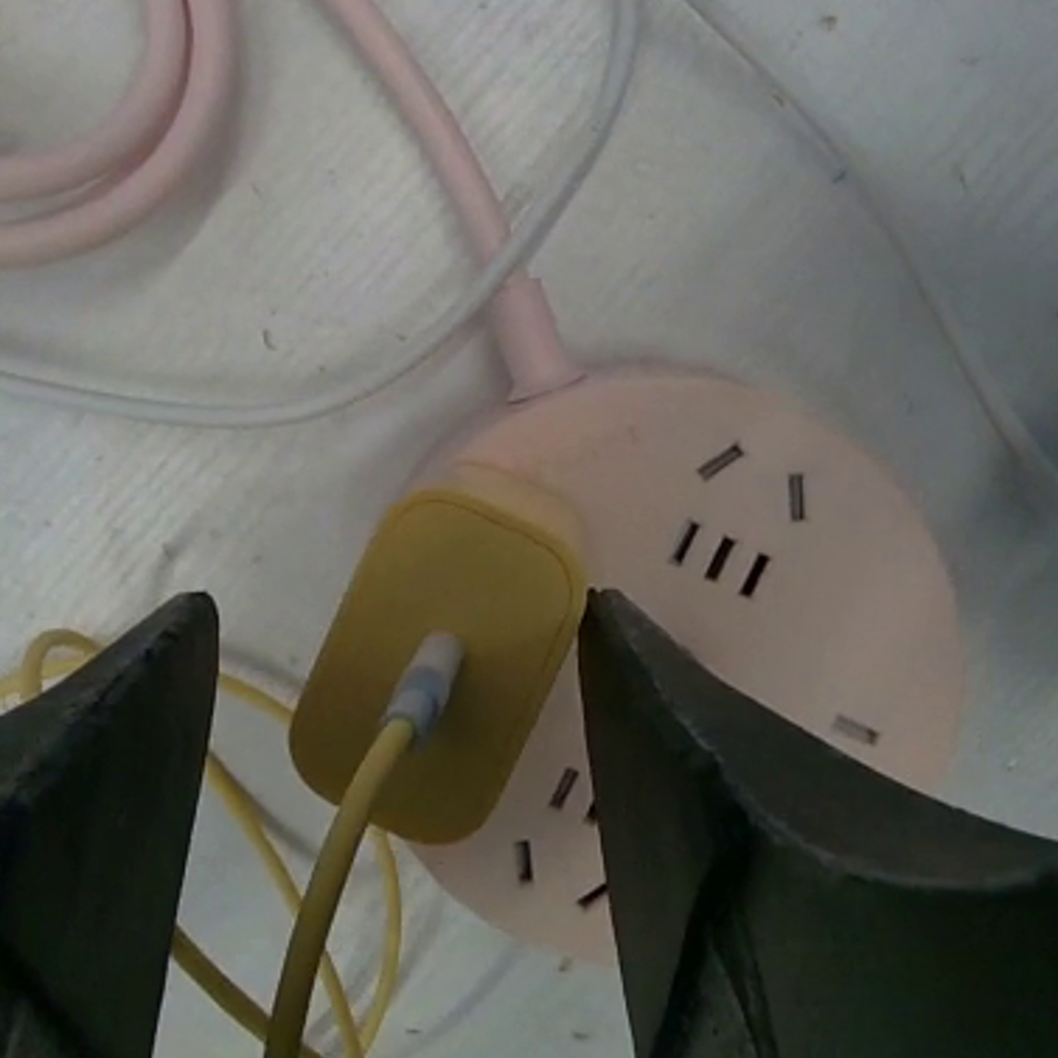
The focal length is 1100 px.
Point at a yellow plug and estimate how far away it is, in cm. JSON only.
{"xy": [450, 644], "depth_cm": 13.4}
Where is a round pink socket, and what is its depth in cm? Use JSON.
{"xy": [781, 582], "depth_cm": 17.6}
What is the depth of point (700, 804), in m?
0.080
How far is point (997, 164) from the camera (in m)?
0.197
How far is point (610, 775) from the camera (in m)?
0.116
